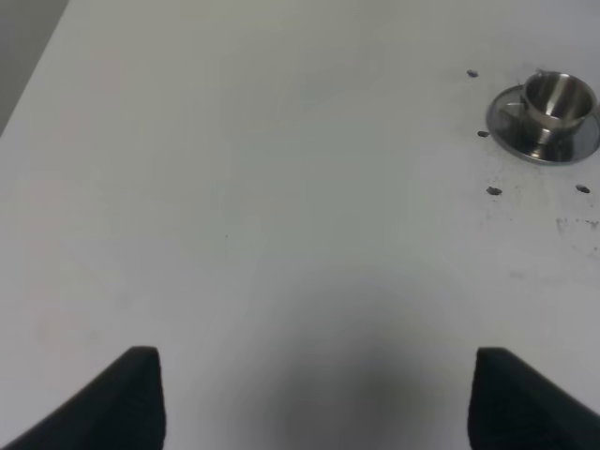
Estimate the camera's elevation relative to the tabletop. Around 36.4 centimeters.
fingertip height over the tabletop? Around 24.5 centimeters.
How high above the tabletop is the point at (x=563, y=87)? Around 3.5 centimeters.
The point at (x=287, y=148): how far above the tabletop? Around 0.0 centimeters.
